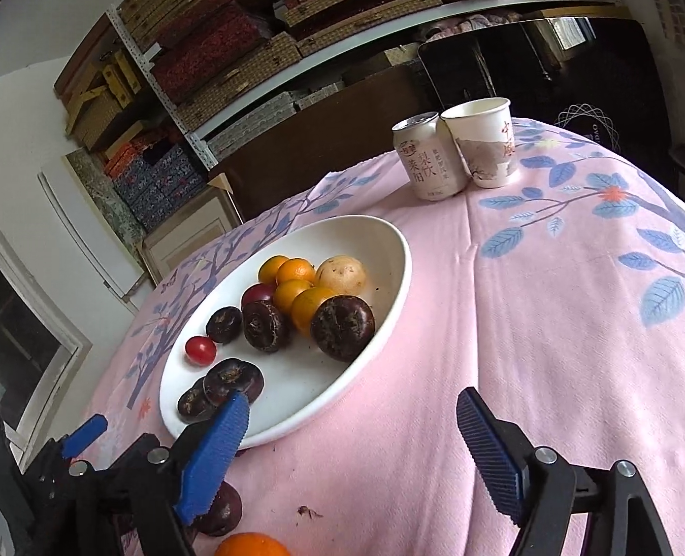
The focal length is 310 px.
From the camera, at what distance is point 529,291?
6.75 inches

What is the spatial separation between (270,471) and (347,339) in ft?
0.329

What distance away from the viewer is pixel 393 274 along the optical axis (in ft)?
0.773

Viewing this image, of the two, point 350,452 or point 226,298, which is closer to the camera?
point 350,452

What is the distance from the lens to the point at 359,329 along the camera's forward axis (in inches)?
7.28

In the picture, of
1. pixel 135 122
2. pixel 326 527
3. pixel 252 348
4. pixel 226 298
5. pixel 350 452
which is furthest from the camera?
pixel 135 122

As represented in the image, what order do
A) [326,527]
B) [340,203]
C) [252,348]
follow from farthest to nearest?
[340,203] > [252,348] > [326,527]

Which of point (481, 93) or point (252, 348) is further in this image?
point (481, 93)

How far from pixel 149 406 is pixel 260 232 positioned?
0.331m

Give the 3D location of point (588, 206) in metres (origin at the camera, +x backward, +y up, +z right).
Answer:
(-0.186, 0.062, 0.192)

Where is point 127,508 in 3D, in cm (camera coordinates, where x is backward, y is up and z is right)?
(-5.3, -6.1, -6.1)

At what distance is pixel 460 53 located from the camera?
0.738 metres

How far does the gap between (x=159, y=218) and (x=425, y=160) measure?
1.535 m

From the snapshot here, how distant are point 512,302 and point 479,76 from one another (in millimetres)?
945

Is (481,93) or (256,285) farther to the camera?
(481,93)

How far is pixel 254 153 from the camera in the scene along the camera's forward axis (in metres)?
1.123

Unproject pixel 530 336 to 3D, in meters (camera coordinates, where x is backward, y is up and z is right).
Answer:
(-0.150, -0.030, 0.105)

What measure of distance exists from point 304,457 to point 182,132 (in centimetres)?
133.9

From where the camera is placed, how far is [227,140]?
114.2 centimetres

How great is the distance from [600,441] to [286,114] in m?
1.254

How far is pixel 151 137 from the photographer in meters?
1.336

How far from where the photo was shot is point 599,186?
192 millimetres

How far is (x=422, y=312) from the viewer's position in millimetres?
214
